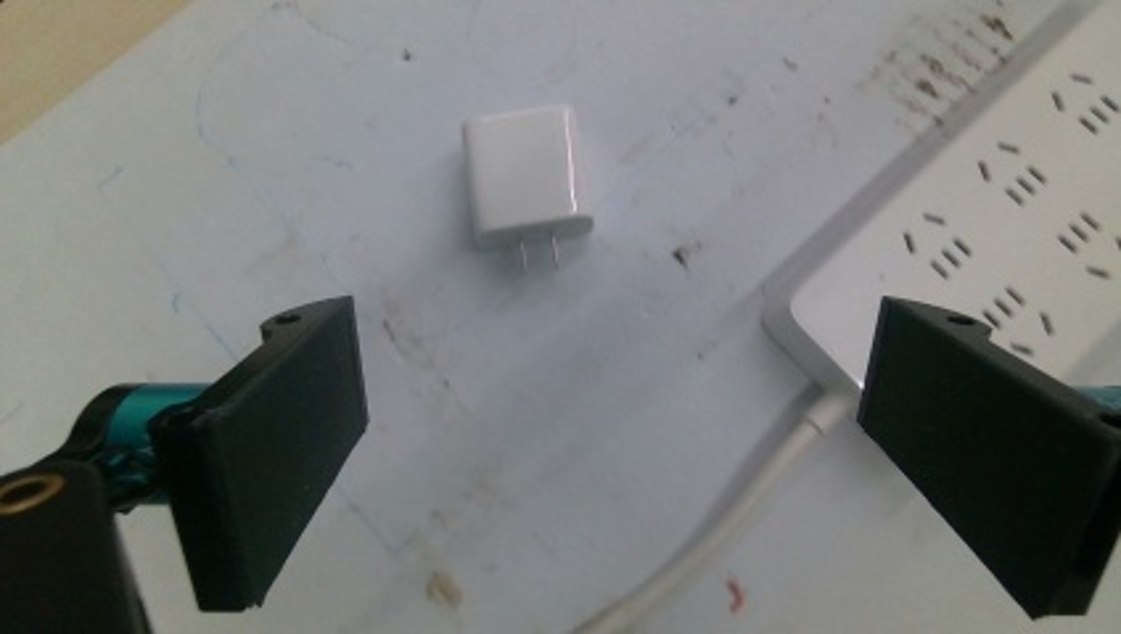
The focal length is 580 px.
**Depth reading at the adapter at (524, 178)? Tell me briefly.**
22.2 centimetres, roughly.

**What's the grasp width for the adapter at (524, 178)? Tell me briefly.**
roughly 4.2 centimetres

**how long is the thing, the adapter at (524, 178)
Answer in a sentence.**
I'd say 6.3 centimetres.

